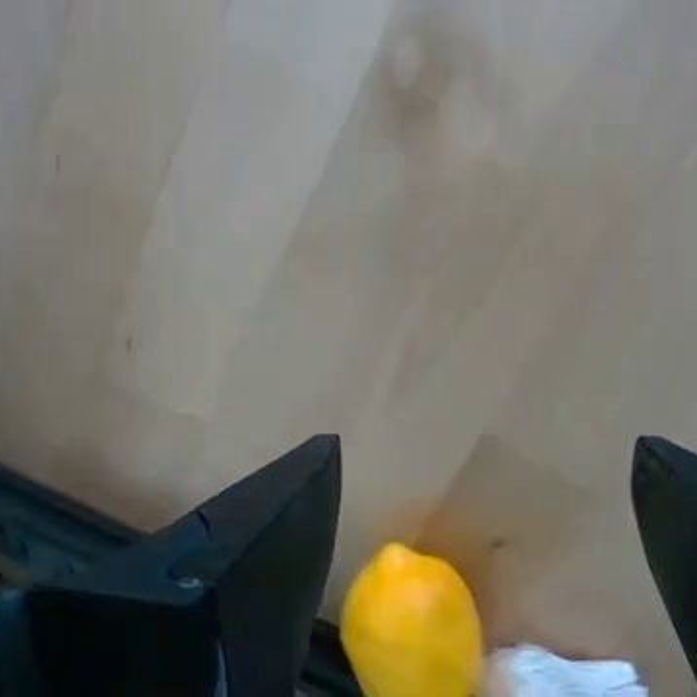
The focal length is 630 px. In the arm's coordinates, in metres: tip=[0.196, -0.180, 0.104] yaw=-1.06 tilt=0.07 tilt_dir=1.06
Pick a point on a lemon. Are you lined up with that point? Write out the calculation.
Lemon: at (411, 632)
Spot straight below the gripper: (452, 310)
Gap right in the picture ≈ -0.014 m
Gap up in the picture ≈ -0.116 m
Picture right, in the arm's axes = (cos(yaw), sin(yaw)) = (cos(-1.06), sin(-1.06)) = (0.489, -0.872)
Picture up, in the arm's axes = (-sin(yaw), cos(yaw)) = (0.872, 0.489)
Move = gap right · picture right + gap up · picture up = -0.014 · (0.489, -0.872) + (-0.116) · (0.872, 0.489) = (-0.108, -0.045) m
New position = tip + move = (0.196, -0.180) + (-0.108, -0.045) = (0.088, -0.225) m
Length of the move = √((-0.108)² + (-0.045)²) = 0.117 m
Lined up (within 0.02 m)? 0.117 ≥ 0.02, so no
